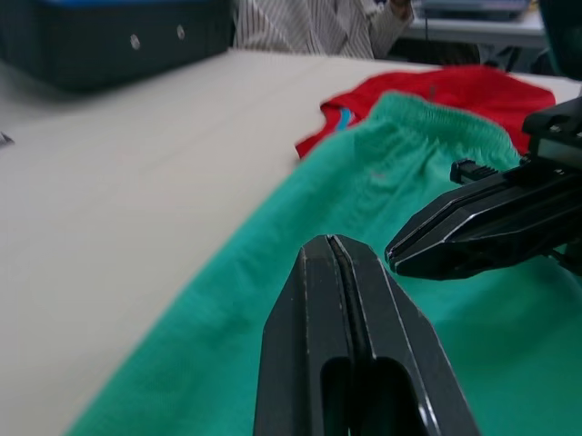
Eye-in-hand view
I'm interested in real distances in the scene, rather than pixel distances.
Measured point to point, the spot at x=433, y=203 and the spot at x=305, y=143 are 0.197m apart.
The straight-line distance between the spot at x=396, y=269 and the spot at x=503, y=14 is 0.995m.
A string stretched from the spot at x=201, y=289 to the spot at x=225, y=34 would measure 0.558m.
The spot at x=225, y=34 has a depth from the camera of 0.598m.
